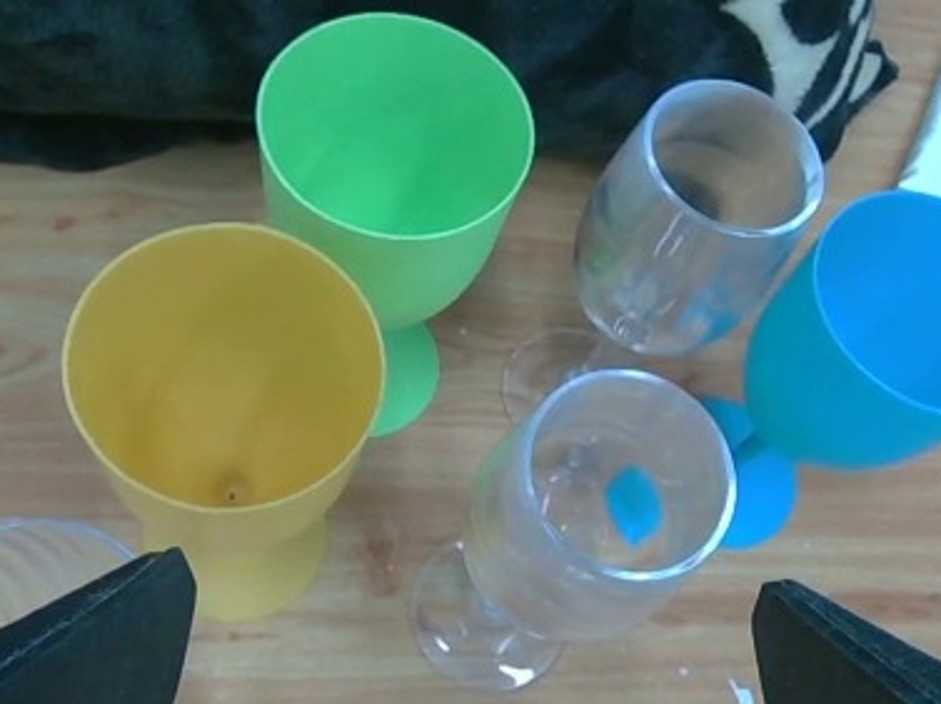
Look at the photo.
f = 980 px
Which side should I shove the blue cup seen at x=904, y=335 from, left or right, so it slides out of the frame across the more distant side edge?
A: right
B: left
A
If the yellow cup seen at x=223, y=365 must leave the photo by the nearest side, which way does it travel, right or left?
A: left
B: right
A
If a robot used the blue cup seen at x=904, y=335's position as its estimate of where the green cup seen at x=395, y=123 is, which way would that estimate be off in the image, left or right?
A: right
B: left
A
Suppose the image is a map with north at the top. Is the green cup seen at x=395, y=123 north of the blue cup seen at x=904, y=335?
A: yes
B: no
A
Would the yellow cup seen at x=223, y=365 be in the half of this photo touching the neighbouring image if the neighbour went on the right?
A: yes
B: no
B
